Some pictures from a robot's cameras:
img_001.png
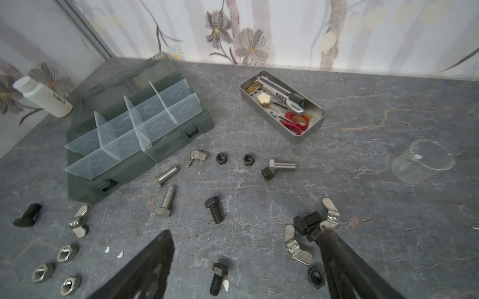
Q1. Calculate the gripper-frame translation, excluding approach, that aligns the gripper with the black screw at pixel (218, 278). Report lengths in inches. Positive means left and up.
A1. (1.5, -7.3)

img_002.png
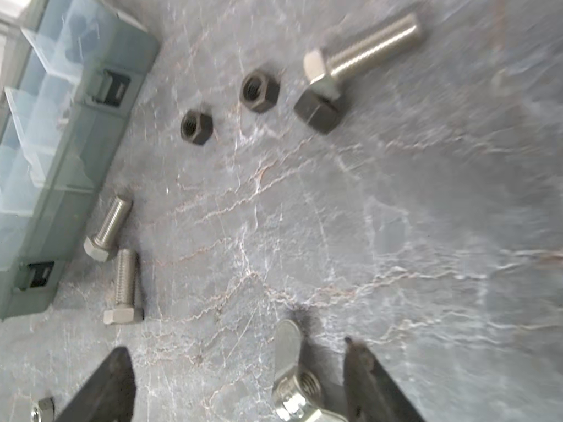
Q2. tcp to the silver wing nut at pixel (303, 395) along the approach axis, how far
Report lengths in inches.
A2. 1.5

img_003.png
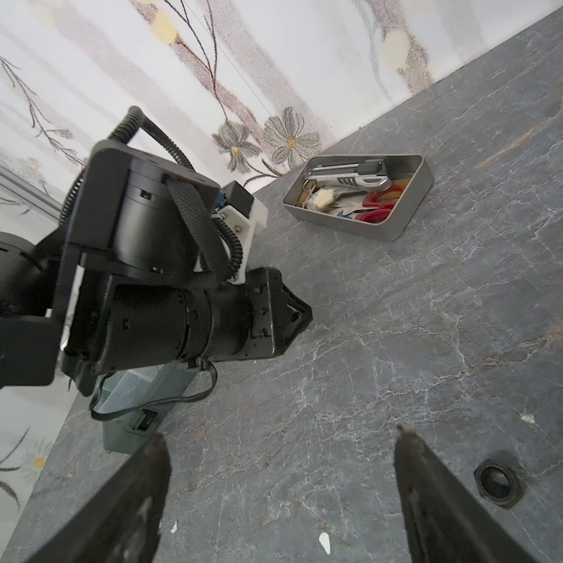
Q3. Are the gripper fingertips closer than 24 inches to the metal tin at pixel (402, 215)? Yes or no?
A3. Yes

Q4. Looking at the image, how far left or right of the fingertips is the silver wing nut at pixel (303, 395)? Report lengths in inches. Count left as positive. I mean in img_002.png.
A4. -1.2

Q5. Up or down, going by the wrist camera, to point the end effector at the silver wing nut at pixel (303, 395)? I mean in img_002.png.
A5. down

